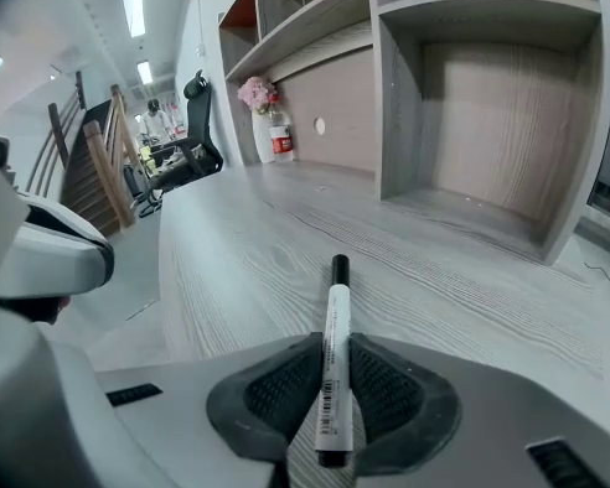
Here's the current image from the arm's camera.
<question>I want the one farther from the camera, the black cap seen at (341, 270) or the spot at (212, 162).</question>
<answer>spot at (212, 162)</answer>
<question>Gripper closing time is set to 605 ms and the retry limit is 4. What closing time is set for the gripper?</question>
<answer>605 ms</answer>
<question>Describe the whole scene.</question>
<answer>A gripper with dark, textured fingers is around a white marker with black ends, above a pale wood-grain desk. Open shelves stand at the back of the desk, with pink flowers in a white vase and a bottle with a red label beside them. Further back on the left are a black office chair, a staircase with wooden railings and ceiling lights.</answer>
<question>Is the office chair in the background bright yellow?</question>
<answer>No, it's black.</answer>
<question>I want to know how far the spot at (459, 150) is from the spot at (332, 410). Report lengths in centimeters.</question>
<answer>37.8</answer>
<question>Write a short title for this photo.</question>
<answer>Gripper at a Wood-Grain Desk</answer>
